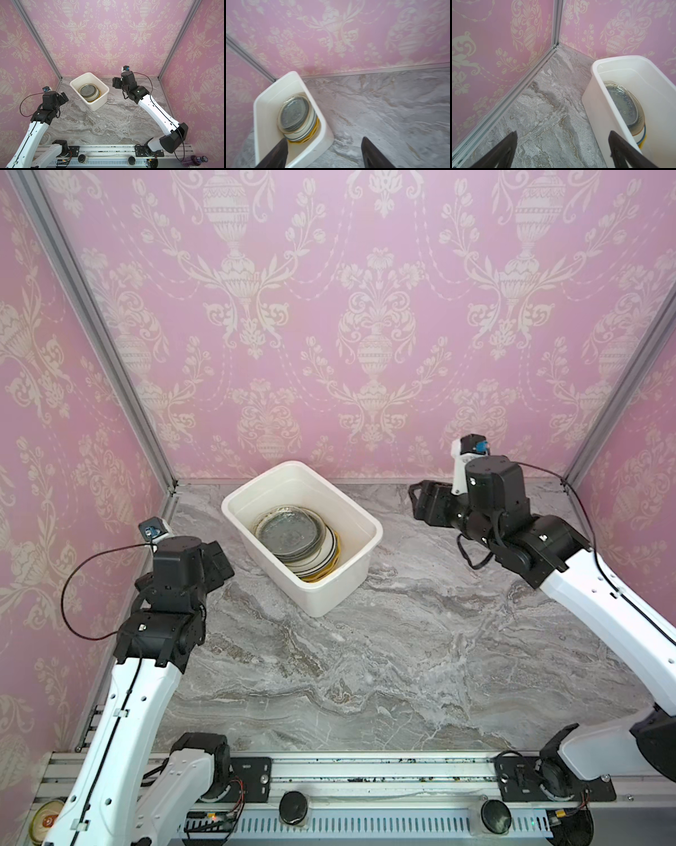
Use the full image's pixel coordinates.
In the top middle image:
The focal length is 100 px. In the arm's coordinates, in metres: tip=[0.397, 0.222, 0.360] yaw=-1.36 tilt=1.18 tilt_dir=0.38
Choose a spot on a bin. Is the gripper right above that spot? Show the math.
Bin: at (255, 110)
Going straight down, the gripper lands at: (360, 163)
Offset right in the image ~ -0.365 m
Offset up in the image ~ 0.168 m
Image right, in the arm's axes = (cos(yaw), sin(yaw)) = (cos(-1.36), sin(-1.36)) = (0.209, -0.978)
Image up, in the arm's axes = (-sin(yaw), cos(yaw)) = (0.978, 0.209)
Move = offset right * image right + offset up * image up = -0.365 * (0.209, -0.978) + 0.168 * (0.978, 0.209) = (0.088, 0.392) m
Goal = tip + move = (0.397, 0.222) + (0.088, 0.392) = (0.485, 0.614) m
Distance to move = sqrt(0.088**2 + 0.392**2) = 0.402 m
Lined up (within 0.02 m)? 0.402 >= 0.02, so no
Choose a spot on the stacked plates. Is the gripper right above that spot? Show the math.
Stacked plates: at (294, 114)
Going straight down, the gripper lands at: (360, 163)
Offset right in the image ~ -0.257 m
Offset up in the image ~ 0.181 m
Image right, in the arm's axes = (cos(yaw), sin(yaw)) = (cos(-1.36), sin(-1.36)) = (0.209, -0.978)
Image up, in the arm's axes = (-sin(yaw), cos(yaw)) = (0.978, 0.209)
Move = offset right * image right + offset up * image up = -0.257 * (0.209, -0.978) + 0.181 * (0.978, 0.209) = (0.123, 0.289) m
Goal = tip + move = (0.397, 0.222) + (0.123, 0.289) = (0.520, 0.511) m
Distance to move = sqrt(0.123**2 + 0.289**2) = 0.314 m
Lined up (within 0.02 m)? 0.314 >= 0.02, so no
